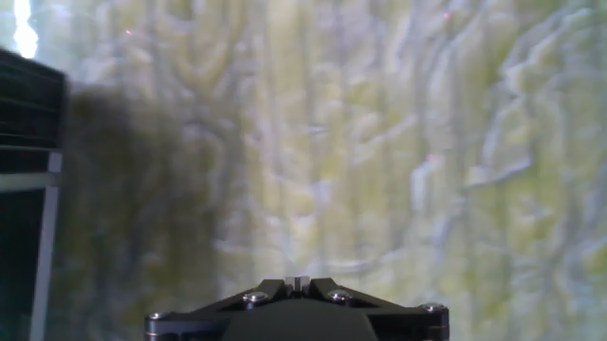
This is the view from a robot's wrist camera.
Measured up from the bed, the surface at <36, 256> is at 5.1 centimetres.
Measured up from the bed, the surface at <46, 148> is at 5.3 centimetres.
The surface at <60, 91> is 3.9 centimetres above the bed.
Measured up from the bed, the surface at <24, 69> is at 9.7 centimetres.
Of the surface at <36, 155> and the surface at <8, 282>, the surface at <36, 155> is lower.
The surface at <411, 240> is 0.0 centimetres above the bed.
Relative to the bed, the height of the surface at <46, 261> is 3.5 centimetres.
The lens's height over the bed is 46.0 centimetres.
